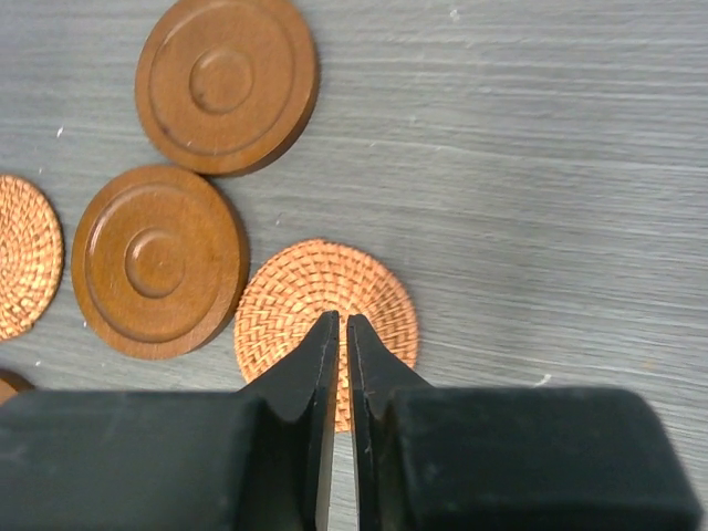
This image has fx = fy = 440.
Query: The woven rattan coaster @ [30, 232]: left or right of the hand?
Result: Left
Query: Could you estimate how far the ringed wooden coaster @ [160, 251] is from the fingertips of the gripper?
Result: Roughly 14.4 centimetres
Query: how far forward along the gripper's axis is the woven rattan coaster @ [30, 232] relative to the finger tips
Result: Roughly 10.8 centimetres
